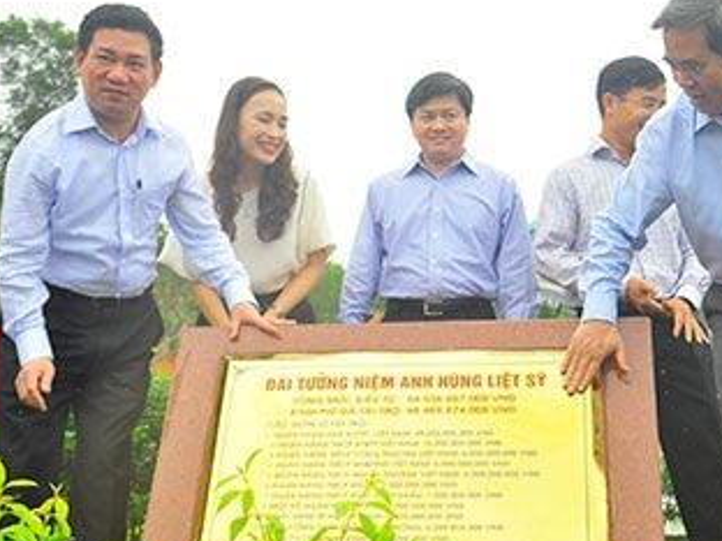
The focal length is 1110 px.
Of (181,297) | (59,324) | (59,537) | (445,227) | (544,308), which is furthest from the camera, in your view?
(181,297)

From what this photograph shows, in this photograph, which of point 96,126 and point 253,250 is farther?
point 253,250

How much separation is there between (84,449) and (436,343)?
48.3 inches

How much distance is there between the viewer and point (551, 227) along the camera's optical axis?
4513 millimetres

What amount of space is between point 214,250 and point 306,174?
99cm

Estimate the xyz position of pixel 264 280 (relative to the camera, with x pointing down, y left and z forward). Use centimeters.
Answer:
(4, 40, 468)

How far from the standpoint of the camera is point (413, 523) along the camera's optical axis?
9.65 ft

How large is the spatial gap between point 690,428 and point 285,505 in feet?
5.49

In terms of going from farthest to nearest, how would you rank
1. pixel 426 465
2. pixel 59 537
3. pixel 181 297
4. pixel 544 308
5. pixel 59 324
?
pixel 181 297
pixel 544 308
pixel 59 324
pixel 426 465
pixel 59 537

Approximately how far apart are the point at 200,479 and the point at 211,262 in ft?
3.15

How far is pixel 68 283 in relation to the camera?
12.3 feet

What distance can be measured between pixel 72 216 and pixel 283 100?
1.25 meters

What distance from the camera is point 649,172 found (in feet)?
11.2

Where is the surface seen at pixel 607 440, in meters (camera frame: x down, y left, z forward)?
(0.46, -0.67, 2.98)

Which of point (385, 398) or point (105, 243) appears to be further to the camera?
point (105, 243)

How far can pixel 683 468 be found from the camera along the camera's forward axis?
3973 millimetres

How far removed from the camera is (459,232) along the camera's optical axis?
14.5ft

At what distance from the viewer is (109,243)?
3.76 meters

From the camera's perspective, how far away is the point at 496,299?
4.46m

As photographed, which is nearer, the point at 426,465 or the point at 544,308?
the point at 426,465

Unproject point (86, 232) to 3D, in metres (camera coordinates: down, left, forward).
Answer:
(-0.13, 0.90, 3.75)

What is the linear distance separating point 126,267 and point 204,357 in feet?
1.70

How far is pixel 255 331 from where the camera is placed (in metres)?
3.48
